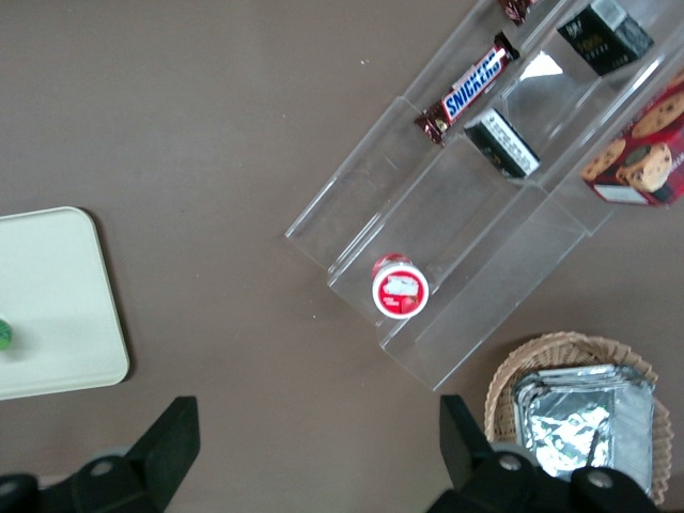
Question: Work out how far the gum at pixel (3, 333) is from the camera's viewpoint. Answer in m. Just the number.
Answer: 0.595

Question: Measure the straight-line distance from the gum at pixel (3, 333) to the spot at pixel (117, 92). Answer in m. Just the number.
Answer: 0.388

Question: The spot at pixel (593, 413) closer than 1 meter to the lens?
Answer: Yes.

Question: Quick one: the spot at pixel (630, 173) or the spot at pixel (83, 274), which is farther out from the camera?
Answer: spot at pixel (83, 274)

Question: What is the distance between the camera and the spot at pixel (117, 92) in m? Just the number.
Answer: 0.546

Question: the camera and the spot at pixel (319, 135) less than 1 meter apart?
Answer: Yes.

